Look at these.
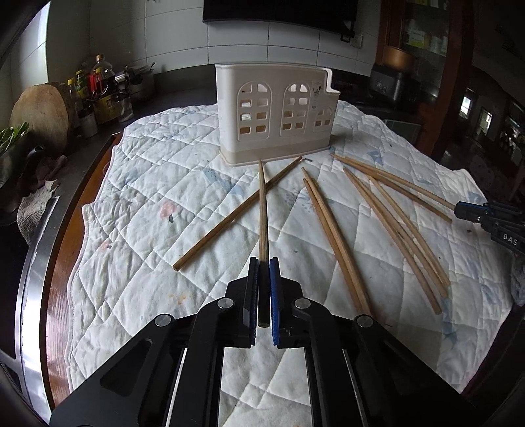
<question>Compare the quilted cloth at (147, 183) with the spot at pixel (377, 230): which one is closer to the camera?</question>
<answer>The spot at pixel (377, 230)</answer>
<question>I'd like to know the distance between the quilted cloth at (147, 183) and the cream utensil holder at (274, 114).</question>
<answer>20.4 centimeters</answer>
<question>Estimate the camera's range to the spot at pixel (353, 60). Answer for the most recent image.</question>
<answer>100.8 centimeters</answer>
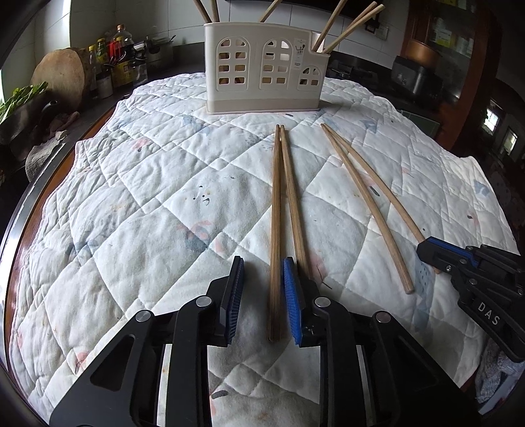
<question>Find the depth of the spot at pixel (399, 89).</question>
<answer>78.9 centimeters</answer>
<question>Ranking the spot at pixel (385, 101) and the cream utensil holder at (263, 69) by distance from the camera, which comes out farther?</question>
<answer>The spot at pixel (385, 101)</answer>
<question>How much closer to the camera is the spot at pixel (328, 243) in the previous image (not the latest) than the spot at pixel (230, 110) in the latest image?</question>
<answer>7.8 centimeters</answer>
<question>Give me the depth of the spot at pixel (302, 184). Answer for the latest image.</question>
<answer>18.1 centimeters</answer>
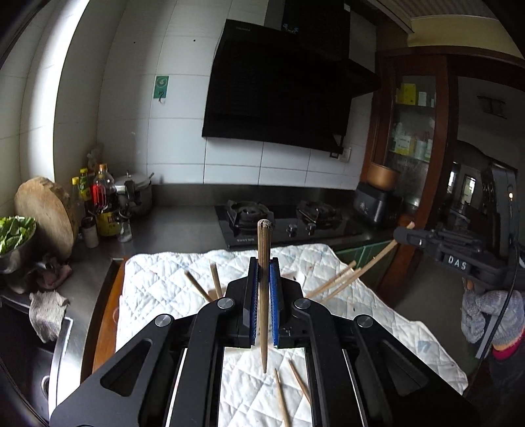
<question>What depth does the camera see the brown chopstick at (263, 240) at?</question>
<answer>11.3 centimeters</answer>
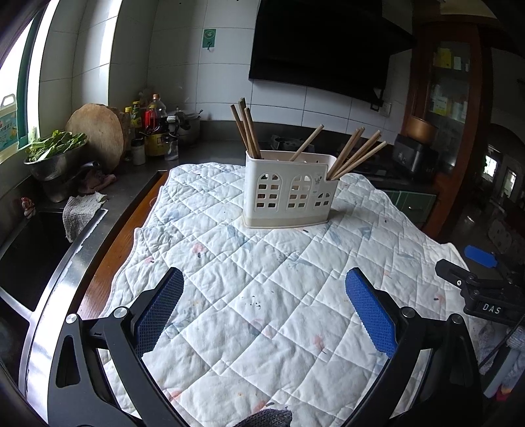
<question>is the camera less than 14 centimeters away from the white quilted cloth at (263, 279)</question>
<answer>No</answer>
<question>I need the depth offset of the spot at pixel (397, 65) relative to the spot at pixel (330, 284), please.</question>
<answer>65.8 centimeters</answer>
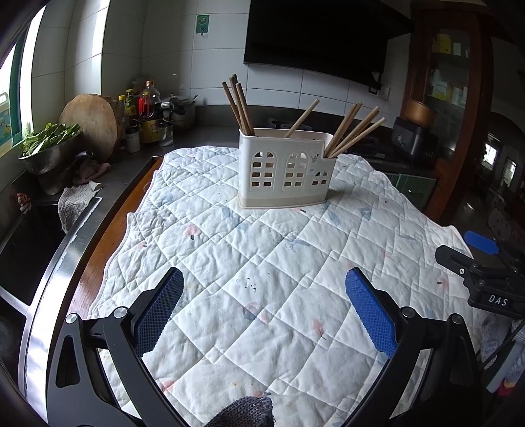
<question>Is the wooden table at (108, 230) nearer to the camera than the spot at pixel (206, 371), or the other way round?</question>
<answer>The spot at pixel (206, 371)</answer>
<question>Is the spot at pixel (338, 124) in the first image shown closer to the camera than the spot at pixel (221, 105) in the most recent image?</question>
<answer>Yes</answer>
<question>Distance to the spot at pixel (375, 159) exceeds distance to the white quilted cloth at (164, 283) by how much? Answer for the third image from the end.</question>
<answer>87.1 centimeters</answer>
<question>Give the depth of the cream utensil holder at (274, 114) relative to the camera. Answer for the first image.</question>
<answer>25.0 centimeters</answer>
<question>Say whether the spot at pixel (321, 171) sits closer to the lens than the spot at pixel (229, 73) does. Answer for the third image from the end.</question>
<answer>No</answer>
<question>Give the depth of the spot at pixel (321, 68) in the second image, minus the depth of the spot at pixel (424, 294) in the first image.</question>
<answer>10.7 centimeters</answer>
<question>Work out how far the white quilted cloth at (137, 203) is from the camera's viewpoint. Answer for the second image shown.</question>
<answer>15.4 centimeters</answer>
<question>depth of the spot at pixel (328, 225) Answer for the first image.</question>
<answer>20.5 centimeters</answer>
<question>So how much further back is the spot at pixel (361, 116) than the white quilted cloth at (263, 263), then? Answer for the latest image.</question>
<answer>90.5 centimeters</answer>
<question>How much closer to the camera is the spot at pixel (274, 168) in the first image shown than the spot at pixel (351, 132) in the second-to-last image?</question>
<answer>95.8 centimeters</answer>
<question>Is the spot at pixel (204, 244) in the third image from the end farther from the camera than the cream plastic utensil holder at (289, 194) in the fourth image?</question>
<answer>Yes</answer>
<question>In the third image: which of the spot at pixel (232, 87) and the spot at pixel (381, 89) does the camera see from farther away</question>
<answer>The spot at pixel (381, 89)</answer>
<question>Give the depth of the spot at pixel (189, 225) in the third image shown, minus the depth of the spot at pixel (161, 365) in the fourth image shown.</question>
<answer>71.0 centimeters</answer>
